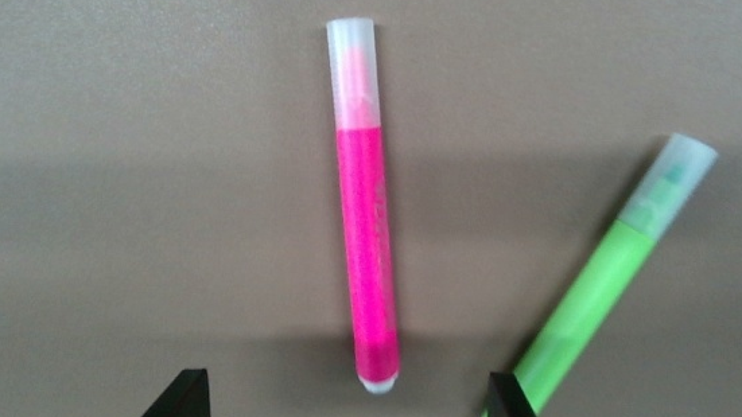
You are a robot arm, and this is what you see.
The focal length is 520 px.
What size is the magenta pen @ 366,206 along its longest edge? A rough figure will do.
Approx. 0.13 metres.
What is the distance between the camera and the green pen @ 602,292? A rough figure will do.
Approx. 0.18 metres.
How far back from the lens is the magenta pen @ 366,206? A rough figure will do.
Approx. 0.18 metres.
